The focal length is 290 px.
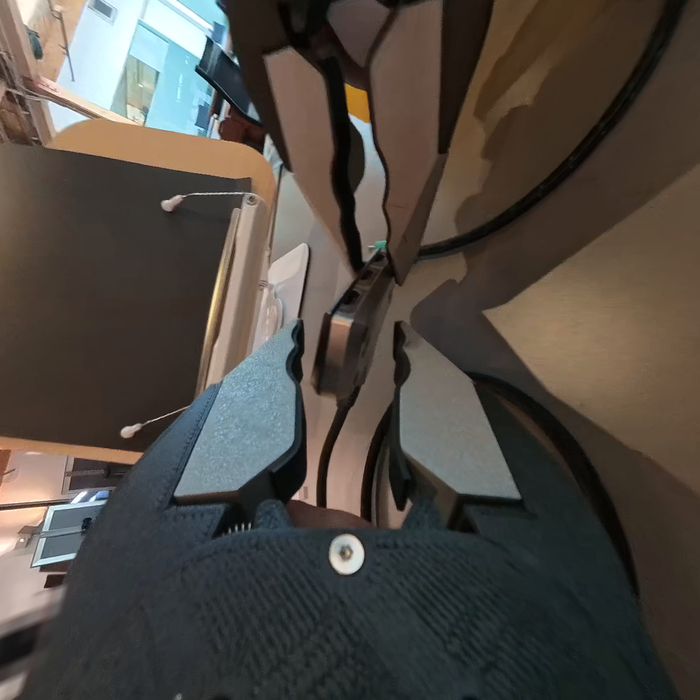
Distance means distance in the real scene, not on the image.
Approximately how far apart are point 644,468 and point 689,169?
10.6 centimetres

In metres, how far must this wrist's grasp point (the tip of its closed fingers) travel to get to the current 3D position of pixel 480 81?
0.187

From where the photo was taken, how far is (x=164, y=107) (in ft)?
16.349

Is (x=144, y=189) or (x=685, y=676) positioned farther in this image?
(x=144, y=189)

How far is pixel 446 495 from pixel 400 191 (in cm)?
11.6

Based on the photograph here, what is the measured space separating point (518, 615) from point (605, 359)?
0.354 feet

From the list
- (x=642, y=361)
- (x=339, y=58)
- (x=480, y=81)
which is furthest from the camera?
(x=480, y=81)

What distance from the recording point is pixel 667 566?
9.2cm

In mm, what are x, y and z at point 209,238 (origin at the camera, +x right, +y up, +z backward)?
(-143, 113, -299)

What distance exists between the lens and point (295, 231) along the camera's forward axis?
444 millimetres

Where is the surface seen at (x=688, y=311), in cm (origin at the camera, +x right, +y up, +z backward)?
(11.3, 1.3, -9.8)

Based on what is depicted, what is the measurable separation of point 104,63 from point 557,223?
24.725 ft

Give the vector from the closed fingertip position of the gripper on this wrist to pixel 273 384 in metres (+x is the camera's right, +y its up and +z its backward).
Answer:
(-0.023, -0.026, 0.060)

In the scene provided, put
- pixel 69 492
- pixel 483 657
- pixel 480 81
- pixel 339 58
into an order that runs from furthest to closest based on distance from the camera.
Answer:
pixel 69 492
pixel 480 81
pixel 339 58
pixel 483 657

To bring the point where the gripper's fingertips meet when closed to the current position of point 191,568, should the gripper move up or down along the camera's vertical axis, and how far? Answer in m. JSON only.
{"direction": "down", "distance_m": 0.050}

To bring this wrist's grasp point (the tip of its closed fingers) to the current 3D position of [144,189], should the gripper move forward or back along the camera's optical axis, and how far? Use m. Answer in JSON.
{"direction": "forward", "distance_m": 0.151}

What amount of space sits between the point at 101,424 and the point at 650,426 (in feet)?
1.233

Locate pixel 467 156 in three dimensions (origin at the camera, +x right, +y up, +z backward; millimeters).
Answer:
(76, 125, -190)

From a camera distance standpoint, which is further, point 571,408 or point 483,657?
point 571,408

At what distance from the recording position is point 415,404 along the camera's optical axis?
3.38 inches

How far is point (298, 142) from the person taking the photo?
128 mm

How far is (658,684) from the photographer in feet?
0.133

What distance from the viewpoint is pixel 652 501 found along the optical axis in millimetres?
97

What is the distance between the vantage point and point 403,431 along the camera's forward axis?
7.7 cm

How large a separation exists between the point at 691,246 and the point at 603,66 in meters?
0.099

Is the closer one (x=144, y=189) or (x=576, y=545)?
(x=576, y=545)

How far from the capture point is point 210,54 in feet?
6.749
